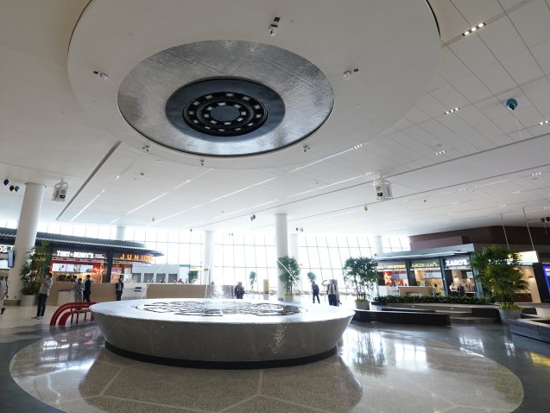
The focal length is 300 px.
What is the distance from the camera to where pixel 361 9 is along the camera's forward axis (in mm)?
4493

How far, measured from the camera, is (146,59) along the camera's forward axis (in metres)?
5.28

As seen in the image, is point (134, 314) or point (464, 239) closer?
point (134, 314)

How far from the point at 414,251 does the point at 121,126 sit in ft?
86.4

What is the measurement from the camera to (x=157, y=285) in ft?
54.2

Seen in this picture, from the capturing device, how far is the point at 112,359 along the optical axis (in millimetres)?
4591

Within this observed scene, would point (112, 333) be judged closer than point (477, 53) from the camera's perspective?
Yes

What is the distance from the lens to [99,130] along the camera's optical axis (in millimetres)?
8582

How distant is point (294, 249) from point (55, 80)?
1026 inches

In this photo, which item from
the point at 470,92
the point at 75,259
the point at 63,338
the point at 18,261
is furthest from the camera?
the point at 75,259

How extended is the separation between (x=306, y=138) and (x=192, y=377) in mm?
6554

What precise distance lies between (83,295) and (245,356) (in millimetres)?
12941

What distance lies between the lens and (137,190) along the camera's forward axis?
1453 centimetres

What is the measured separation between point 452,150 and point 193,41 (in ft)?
31.6

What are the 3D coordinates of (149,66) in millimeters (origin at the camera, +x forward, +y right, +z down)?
(5537, -2426, -2679)

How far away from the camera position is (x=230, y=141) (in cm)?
857

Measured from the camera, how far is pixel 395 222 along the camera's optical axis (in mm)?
25203

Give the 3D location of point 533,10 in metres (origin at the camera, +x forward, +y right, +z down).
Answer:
(5.53, 4.17, -3.21)

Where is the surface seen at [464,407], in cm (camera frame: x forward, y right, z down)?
(351, 199, 215)

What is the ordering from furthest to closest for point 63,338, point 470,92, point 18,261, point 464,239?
point 464,239, point 18,261, point 470,92, point 63,338

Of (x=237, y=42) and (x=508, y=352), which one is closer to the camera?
(x=237, y=42)

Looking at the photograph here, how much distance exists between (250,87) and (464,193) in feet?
48.1

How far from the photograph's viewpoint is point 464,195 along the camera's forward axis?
17.2 metres
